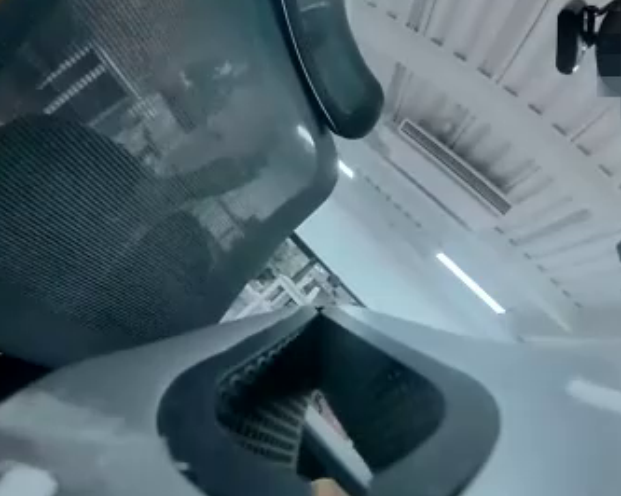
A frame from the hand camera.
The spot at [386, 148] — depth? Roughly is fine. 295cm
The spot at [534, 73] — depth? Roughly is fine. 140cm
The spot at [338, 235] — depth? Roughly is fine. 417cm
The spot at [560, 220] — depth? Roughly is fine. 220cm
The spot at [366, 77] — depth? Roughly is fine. 41cm
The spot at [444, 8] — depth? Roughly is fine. 146cm
